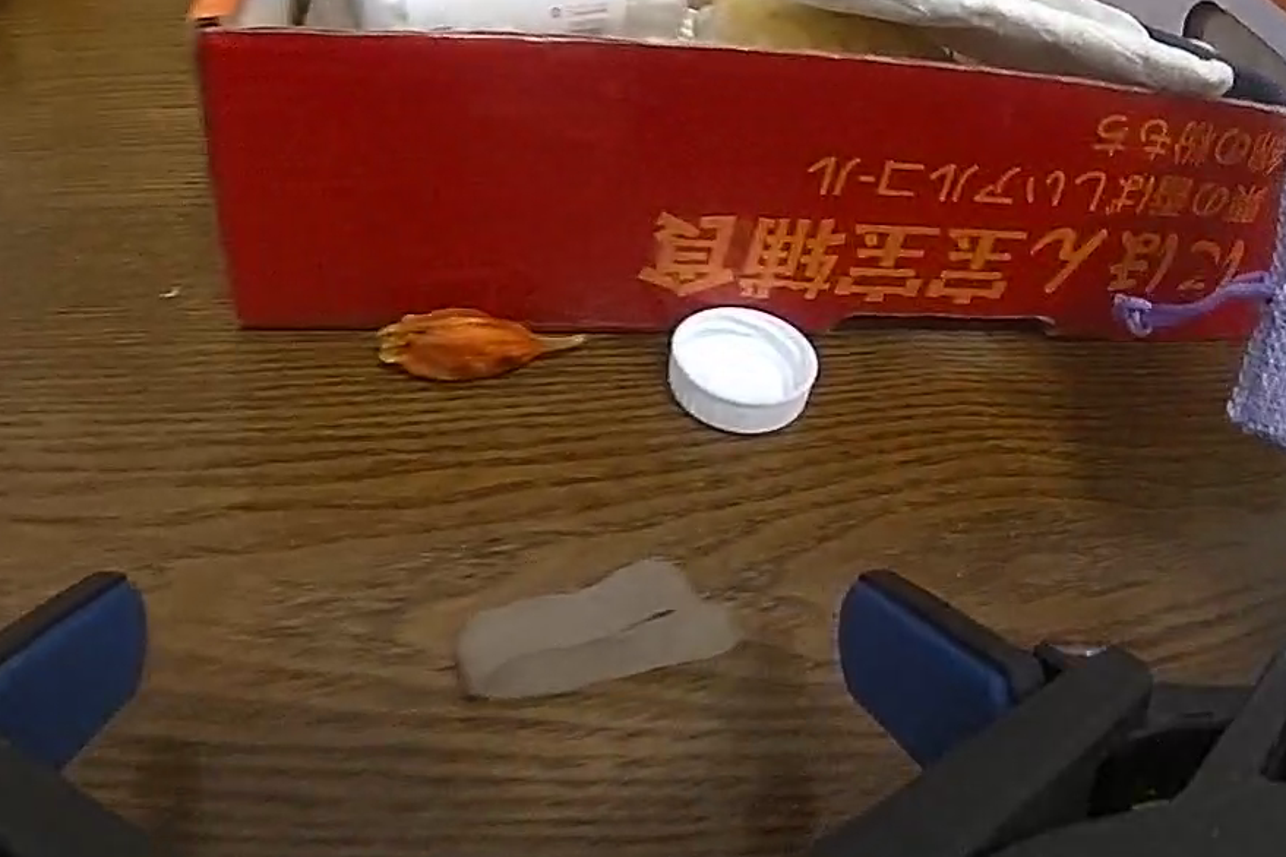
If a card slides sideways across the lens and the white bottle cap @ (x=741, y=373) is still visible after the dried orange bud is hidden, which side did the card come from, left or right?
[A] left
[B] right
[A] left
After a 90-degree counterclockwise rotation of the image, is the dried orange bud positioned above or below the white bottle cap @ (x=741, y=373)?
[A] below
[B] above
[A] below
